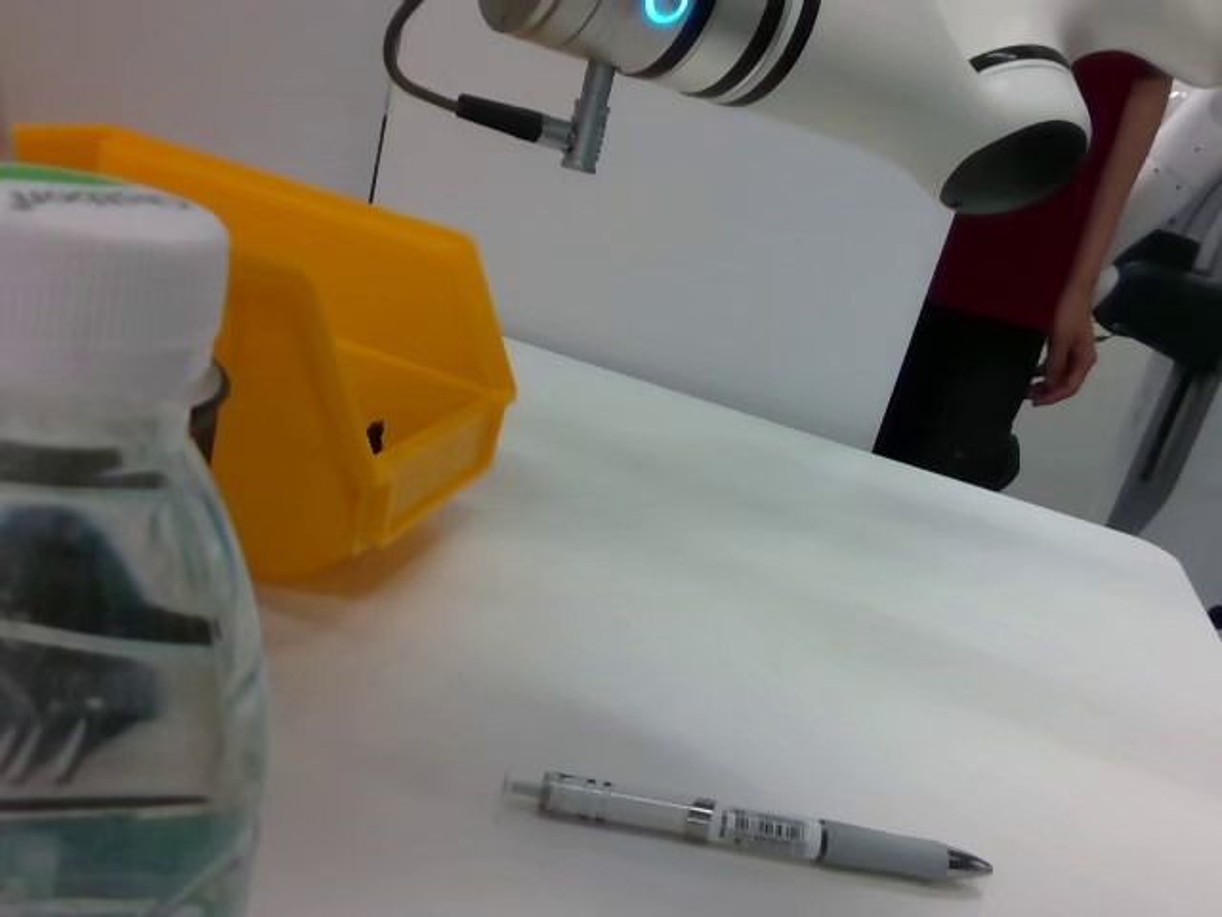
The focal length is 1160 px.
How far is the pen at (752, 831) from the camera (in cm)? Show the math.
Actual size ≈ 14.9 cm
Edge pixels: (504, 787), (989, 873)
Size in pixels = √((989 - 504)² + (873 - 787)²) = 493 px
Distance from the camera = focal length · actual size / size in pixels = 1160 · 14.9 / 493 = 35.1 cm
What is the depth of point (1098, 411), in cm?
204.1
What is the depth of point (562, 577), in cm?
48.7
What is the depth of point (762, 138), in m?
0.775
